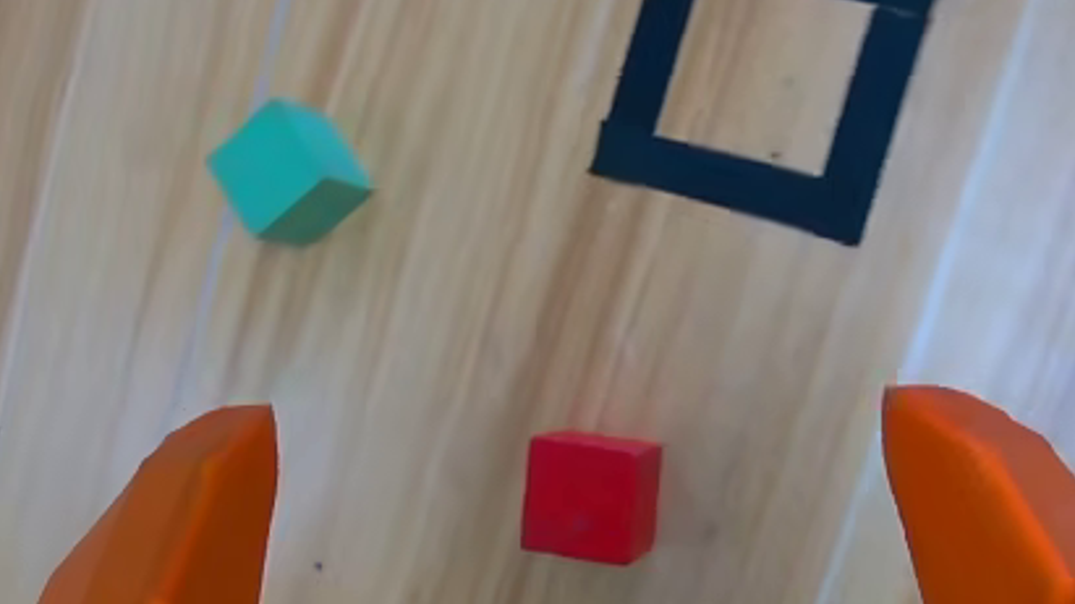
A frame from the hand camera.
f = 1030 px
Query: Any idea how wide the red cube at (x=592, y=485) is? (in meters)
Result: 0.045 meters
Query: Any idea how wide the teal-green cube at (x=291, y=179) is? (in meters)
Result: 0.052 meters
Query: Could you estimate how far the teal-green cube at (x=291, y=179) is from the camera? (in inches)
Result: 15.4 inches
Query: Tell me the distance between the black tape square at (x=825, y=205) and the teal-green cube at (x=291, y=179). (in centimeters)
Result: 19.7 centimeters
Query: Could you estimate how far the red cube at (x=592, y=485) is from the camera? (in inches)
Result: 13.9 inches
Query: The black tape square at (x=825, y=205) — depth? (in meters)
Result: 0.364 meters
